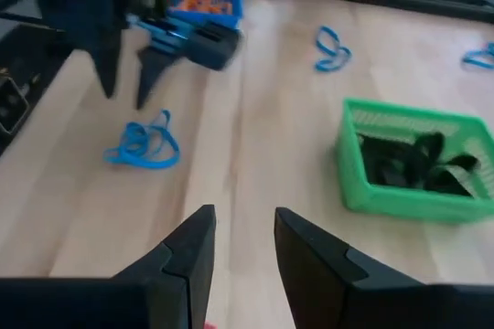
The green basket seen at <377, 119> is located 26.9 centimetres from the end effector's fingertips.
